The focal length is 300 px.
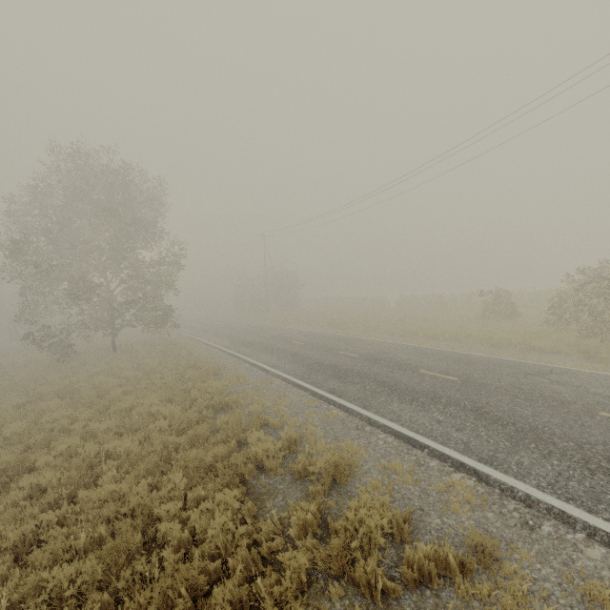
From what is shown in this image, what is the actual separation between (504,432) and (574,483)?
5.51 feet

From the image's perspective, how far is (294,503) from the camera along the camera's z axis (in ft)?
17.6

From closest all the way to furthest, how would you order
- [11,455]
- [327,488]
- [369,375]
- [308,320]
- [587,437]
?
[327,488], [587,437], [11,455], [369,375], [308,320]

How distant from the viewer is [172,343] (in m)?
23.2

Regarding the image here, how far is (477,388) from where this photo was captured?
9117 millimetres

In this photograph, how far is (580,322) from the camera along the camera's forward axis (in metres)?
14.2

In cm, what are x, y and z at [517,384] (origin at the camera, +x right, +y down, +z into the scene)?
(633, 237, 910)

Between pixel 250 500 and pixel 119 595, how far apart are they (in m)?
2.07

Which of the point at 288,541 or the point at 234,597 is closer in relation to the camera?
the point at 234,597

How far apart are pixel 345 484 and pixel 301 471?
0.97 metres

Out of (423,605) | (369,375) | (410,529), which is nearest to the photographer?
(423,605)

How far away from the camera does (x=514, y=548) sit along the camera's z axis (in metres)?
4.21

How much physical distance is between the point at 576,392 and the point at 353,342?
1054 centimetres

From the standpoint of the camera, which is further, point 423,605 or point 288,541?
point 288,541

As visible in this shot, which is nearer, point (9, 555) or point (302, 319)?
point (9, 555)

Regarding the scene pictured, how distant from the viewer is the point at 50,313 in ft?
70.7

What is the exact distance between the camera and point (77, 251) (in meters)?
22.7

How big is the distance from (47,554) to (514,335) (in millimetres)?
18634

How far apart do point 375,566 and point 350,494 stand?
177 cm

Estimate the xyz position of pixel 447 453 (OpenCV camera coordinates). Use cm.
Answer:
(294, 306, 629)

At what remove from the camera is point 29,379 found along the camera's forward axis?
17.2 m

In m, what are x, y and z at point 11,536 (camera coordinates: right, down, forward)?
(-4.83, 3.81, 5.03)

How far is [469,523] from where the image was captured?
4.69 m
